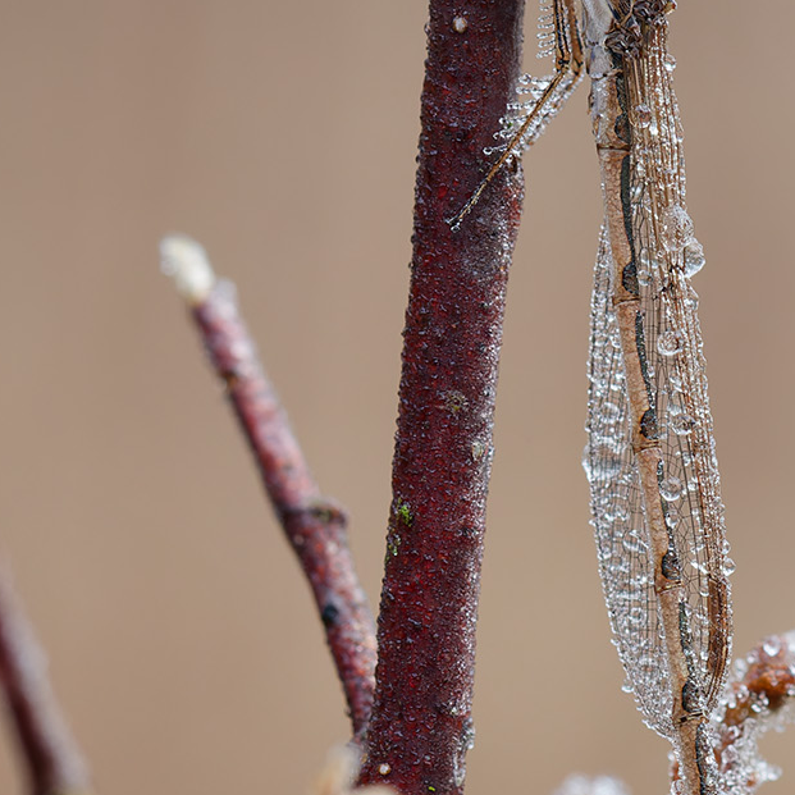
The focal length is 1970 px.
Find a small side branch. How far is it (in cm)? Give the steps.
Pixel: (281, 471)
Opposite edges: (178, 237), (362, 732)
Size in the image = √((362 - 178)² + (732 - 237)²) = 528 px
Physical size ≈ 1.6 cm
Depth = focal length · physical size / size in the image = 1970 · 1.6 / 528 = 6.0 cm
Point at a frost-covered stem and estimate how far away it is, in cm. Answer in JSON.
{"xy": [447, 346], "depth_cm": 5.7}
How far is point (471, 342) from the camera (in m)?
0.057
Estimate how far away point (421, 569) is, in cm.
5.8
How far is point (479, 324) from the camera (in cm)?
5.8
